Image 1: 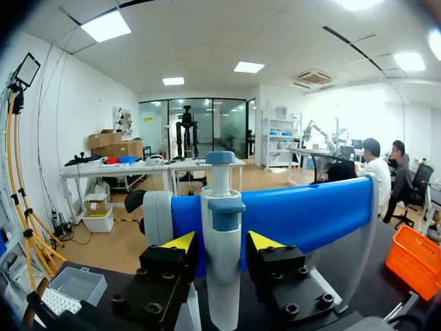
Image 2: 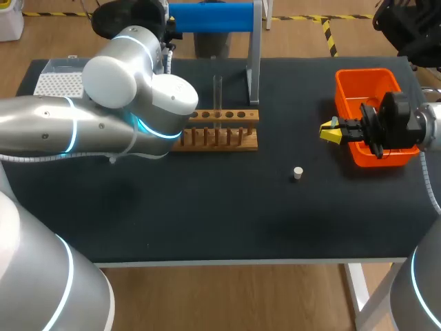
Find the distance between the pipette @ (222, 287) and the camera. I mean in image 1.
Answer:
Approx. 8 cm
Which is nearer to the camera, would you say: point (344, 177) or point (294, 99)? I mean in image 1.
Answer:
Point (344, 177)
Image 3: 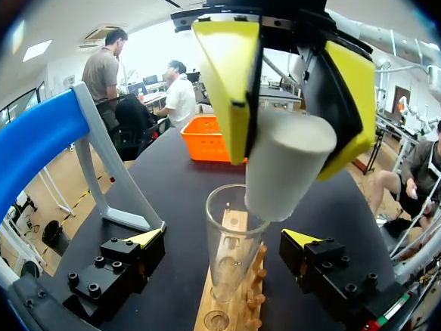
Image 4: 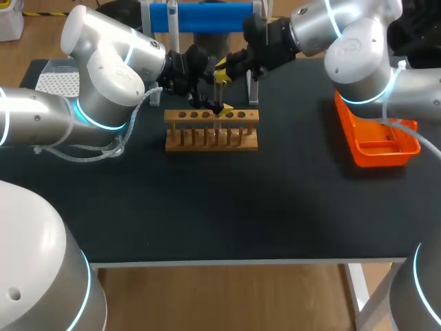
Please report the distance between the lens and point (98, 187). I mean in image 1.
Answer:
Approx. 205 cm
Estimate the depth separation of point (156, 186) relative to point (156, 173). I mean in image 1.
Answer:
Approx. 157 cm
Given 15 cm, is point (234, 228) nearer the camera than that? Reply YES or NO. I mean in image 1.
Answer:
YES
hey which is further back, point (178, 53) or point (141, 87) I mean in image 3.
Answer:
Point (178, 53)
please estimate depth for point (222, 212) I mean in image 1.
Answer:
Approx. 8 cm
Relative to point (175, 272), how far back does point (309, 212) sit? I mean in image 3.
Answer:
Approx. 9 cm
